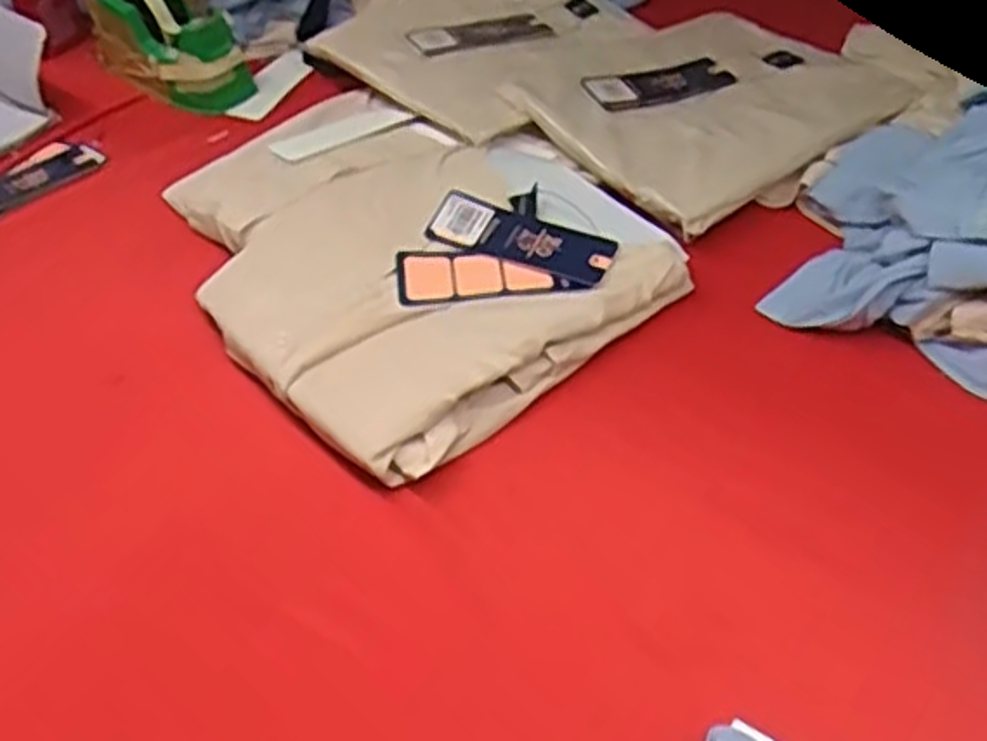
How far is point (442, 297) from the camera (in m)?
0.647
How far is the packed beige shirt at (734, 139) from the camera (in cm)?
79.5
